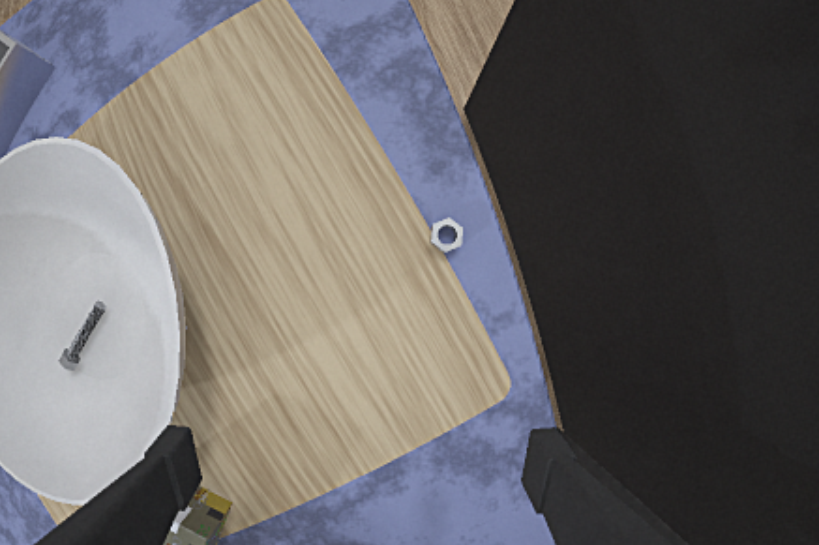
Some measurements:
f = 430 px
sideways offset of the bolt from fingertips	left by 17.8 centimeters
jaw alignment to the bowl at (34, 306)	left by 22.9 centimeters and up by 1.5 centimeters
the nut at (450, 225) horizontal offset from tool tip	right by 4.4 centimeters
